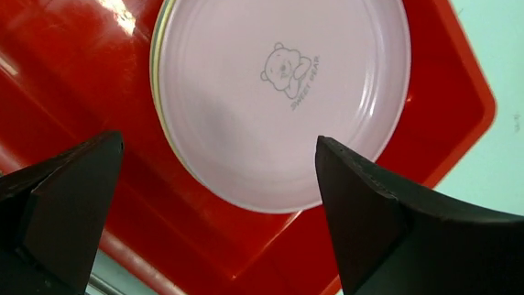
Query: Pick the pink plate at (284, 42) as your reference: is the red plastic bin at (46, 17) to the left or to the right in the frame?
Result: left
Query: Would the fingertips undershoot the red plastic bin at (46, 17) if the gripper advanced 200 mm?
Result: nope
